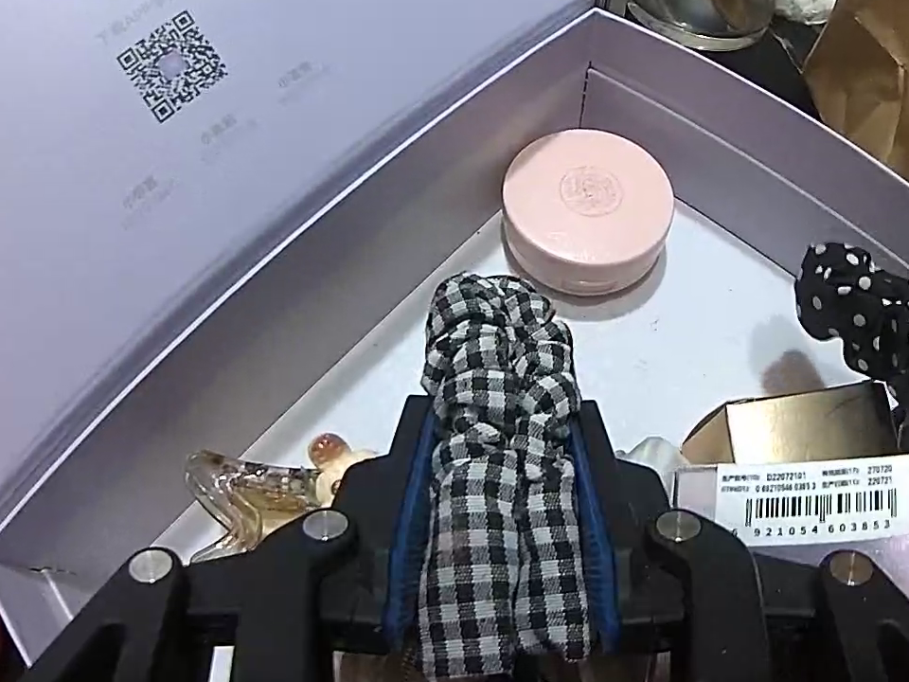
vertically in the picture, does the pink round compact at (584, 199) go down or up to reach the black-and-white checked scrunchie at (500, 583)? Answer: down
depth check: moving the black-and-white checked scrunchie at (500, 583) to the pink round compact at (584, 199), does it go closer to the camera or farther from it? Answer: farther
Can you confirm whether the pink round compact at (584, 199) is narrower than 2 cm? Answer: No.
